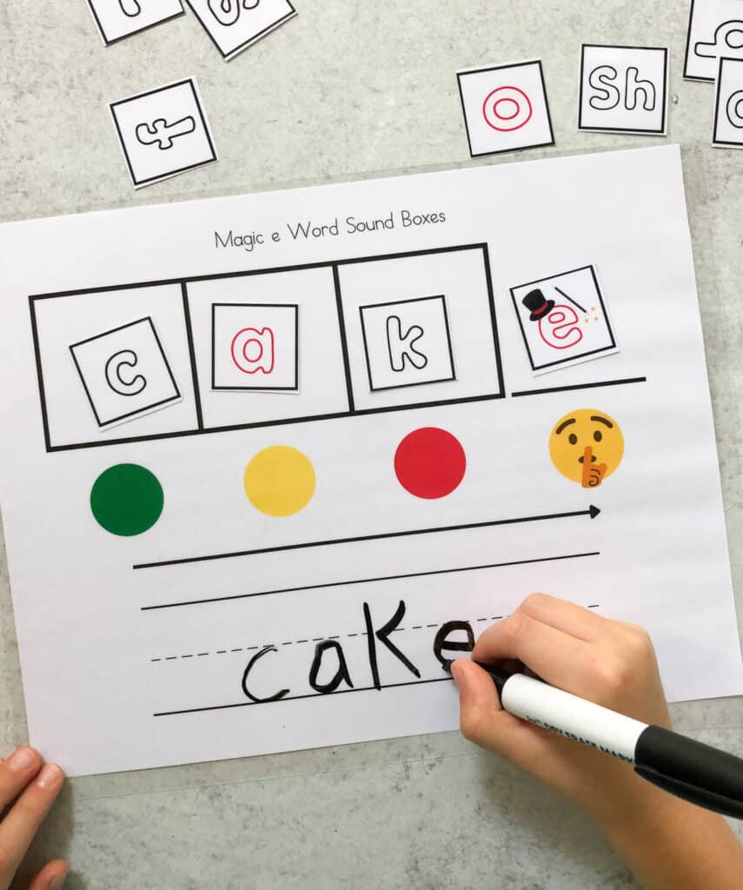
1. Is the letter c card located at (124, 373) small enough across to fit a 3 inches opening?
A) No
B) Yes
B
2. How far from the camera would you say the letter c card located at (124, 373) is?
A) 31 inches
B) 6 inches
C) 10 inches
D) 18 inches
D
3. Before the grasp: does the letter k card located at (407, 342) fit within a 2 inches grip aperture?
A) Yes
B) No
A
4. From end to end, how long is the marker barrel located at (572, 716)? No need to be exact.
2 inches
